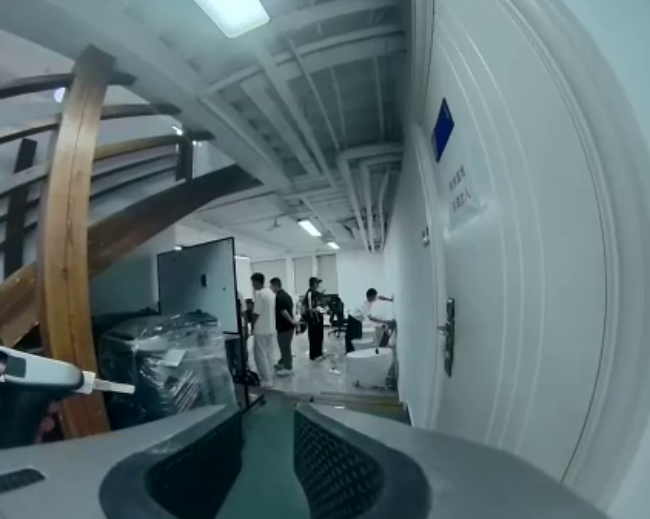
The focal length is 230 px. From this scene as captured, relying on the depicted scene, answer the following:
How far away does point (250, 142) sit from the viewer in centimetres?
167.3

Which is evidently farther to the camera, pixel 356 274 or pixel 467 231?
pixel 356 274

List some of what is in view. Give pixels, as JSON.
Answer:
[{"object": "key", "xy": [111, 387]}]

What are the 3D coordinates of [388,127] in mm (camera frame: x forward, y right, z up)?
(1771, 529, 1030)

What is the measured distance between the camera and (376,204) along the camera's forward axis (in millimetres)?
3286

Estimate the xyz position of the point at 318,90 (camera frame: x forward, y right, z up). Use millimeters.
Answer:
(1509, 5, 1197)

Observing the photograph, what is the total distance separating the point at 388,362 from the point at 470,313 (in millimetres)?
2741

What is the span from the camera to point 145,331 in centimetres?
91.6

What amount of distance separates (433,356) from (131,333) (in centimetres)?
159.4

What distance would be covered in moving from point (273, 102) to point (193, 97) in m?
0.47

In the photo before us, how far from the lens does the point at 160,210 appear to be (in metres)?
1.02

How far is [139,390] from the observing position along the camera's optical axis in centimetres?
84.6

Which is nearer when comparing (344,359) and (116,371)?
(116,371)

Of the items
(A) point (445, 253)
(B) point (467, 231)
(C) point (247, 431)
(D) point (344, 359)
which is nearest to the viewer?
(B) point (467, 231)

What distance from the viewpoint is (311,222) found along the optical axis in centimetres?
394.0

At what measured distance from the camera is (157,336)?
93.8 cm

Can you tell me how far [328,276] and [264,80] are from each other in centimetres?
417.6

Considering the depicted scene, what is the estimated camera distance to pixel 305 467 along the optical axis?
0.271 ft
